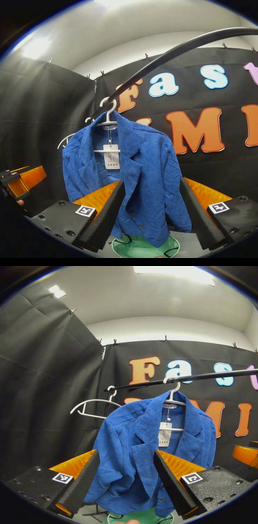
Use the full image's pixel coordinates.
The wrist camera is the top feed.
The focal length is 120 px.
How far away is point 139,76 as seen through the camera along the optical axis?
0.235 metres

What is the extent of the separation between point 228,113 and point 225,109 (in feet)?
0.100

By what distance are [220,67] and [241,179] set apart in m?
0.960

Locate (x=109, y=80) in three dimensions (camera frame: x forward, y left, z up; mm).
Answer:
(1182, 243, 617)

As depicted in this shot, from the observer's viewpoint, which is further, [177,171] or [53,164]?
[53,164]

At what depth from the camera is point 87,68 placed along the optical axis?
1869 mm

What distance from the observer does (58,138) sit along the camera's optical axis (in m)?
0.902

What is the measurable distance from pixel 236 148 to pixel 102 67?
2.070 metres

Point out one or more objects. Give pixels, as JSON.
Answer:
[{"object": "green hamper", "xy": [141, 248]}]

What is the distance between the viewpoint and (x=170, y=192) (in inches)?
10.87

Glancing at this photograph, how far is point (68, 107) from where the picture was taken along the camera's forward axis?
3.312ft

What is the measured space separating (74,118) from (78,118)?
0.160 feet

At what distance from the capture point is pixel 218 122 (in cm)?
58.0

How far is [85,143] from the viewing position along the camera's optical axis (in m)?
0.370

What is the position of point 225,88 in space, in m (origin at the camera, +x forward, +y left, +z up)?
(0.547, -0.650, 0.338)

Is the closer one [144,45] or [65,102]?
[65,102]

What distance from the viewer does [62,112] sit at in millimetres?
966

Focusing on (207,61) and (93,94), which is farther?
(93,94)
